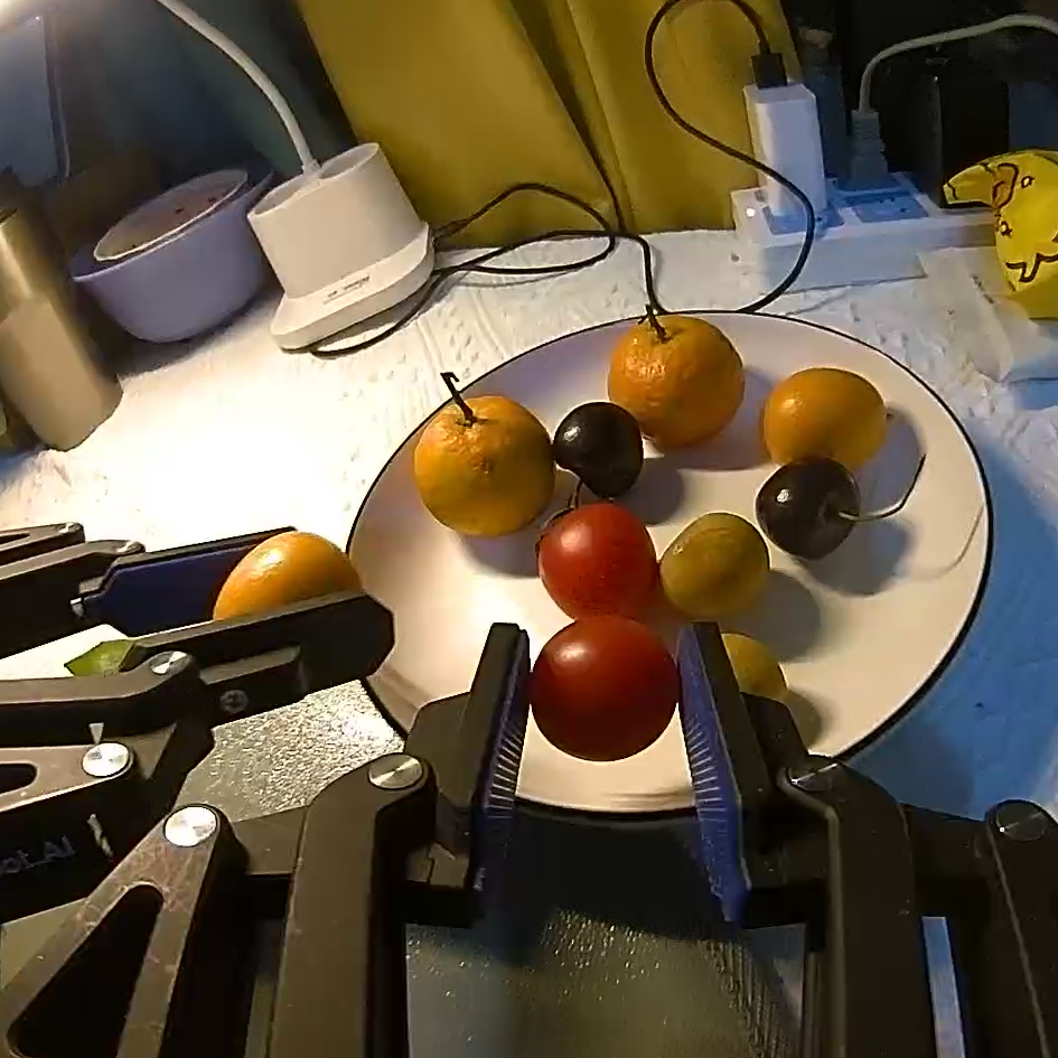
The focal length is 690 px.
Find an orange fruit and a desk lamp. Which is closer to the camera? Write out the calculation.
Orange fruit: pixel (675, 378), depth ≈ 20.9 cm
Desk lamp: pixel (345, 242), depth ≈ 36.8 cm
Compare the depths: 20.9 < 36.8
Closer to the camera: orange fruit
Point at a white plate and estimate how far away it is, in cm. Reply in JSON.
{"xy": [862, 626], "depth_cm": 16.3}
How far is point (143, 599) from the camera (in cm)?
13.0
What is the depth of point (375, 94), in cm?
34.8
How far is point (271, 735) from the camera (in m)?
0.18
